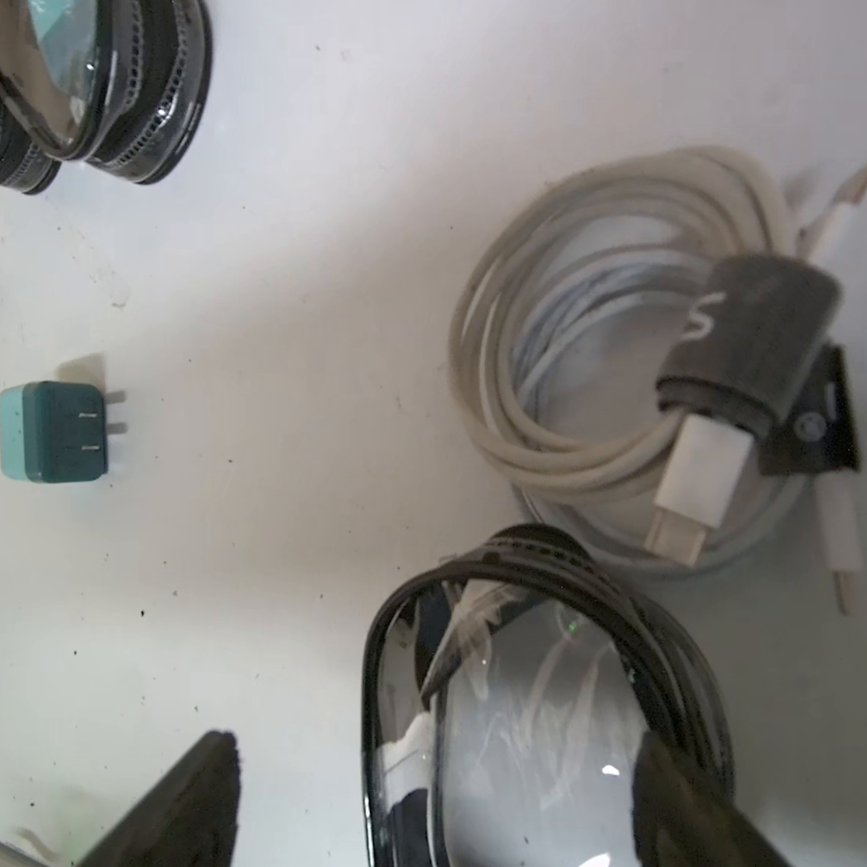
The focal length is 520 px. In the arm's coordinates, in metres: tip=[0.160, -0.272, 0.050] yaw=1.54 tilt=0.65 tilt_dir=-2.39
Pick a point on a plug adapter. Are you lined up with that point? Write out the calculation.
Plug adapter: pixel (55, 432)
Going straight down, the gripper lands at: (516, 670)
Error right in the picture: about -0.202 m
Error up in the picture: about 0.061 m
Picture right, in the arm's axes = (cos(yaw), sin(yaw)) = (cos(1.54), sin(1.54)) = (0.031, 1.000)
Picture up, in the arm's axes = (-sin(yaw), cos(yaw)) = (-1.000, 0.031)
Move = error right * picture right + error up * picture up = -0.202 * (0.031, 1.000) + 0.061 * (-1.000, 0.031) = (-0.067, -0.200) m
Goal = tip + move = (0.160, -0.272) + (-0.067, -0.200) = (0.093, -0.472) m
Distance to move = sqrt((-0.067)^2 + (-0.200)^2) = 0.211 m
Lined up (within 0.02 m)? 0.211 >= 0.02, so no
